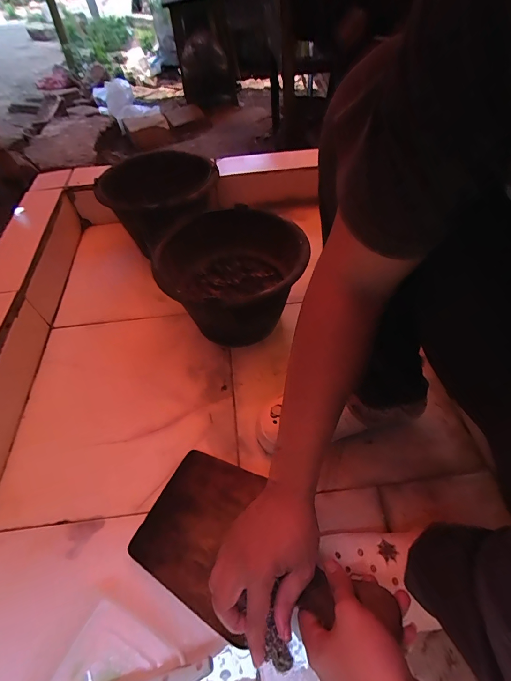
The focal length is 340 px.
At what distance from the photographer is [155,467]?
0.55 metres

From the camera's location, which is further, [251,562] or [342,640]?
[251,562]

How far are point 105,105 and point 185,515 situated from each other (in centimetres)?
188.2

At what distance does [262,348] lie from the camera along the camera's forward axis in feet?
2.26

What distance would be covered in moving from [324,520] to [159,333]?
0.48 m

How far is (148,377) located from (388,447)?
0.45 metres

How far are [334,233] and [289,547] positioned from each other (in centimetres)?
31.4

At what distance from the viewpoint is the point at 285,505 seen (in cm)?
34.8

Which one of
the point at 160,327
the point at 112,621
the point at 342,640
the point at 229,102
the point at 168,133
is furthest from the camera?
the point at 229,102

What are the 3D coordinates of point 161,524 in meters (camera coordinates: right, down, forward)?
(-0.133, 0.263, 0.480)

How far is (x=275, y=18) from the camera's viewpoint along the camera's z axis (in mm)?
1028

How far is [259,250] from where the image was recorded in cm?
72.8

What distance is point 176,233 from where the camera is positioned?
628mm

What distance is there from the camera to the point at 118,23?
203.4cm

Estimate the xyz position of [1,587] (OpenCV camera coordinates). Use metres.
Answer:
(-0.343, 0.334, 0.455)

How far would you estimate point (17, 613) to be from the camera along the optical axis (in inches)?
17.16

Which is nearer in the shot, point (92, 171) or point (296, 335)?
point (296, 335)

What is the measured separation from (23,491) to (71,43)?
2.27 metres

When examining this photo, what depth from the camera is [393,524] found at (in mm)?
493

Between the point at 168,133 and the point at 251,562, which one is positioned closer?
the point at 251,562

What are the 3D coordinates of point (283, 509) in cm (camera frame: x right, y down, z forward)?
(2.9, 17.5, 34.7)

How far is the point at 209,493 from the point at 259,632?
18.3cm

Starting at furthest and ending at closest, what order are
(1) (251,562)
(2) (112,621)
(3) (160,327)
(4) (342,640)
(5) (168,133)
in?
(5) (168,133), (3) (160,327), (2) (112,621), (1) (251,562), (4) (342,640)
